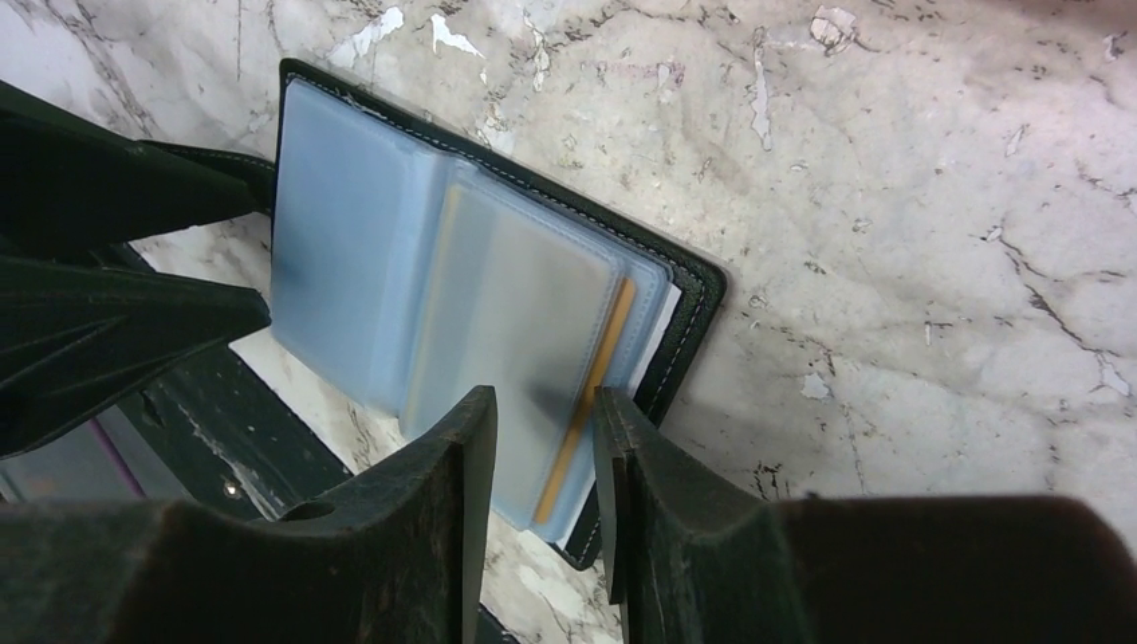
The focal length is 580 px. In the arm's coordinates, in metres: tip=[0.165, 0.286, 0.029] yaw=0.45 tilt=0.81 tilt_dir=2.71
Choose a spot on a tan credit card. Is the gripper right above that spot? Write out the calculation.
Tan credit card: at (606, 342)
Spot straight below the gripper: (564, 387)
Gap right in the picture ≈ 0.012 m
Gap up in the picture ≈ 0.014 m
Picture right, in the arm's axes = (cos(yaw), sin(yaw)) = (cos(0.45), sin(0.45)) = (0.900, 0.435)
Picture up, in the arm's axes = (-sin(yaw), cos(yaw)) = (-0.435, 0.900)
Move = gap right × picture right + gap up × picture up = 0.012 × (0.900, 0.435) + 0.014 × (-0.435, 0.900) = (0.005, 0.018) m
New position = tip + move = (0.165, 0.286) + (0.005, 0.018) = (0.170, 0.304) m
Distance to move = √(0.005² + 0.018²) = 0.019 m
Lined up (within 0.02 m)? 0.019 < 0.02, so yes
